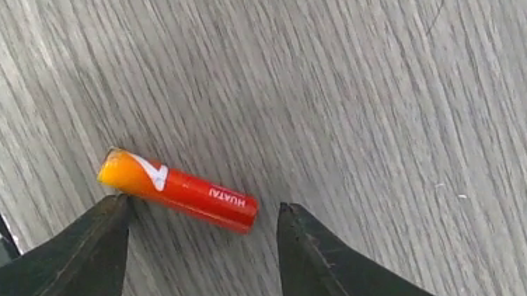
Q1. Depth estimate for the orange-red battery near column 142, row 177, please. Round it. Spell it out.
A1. fourteen centimetres

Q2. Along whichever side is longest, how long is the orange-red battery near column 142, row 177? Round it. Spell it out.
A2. four centimetres

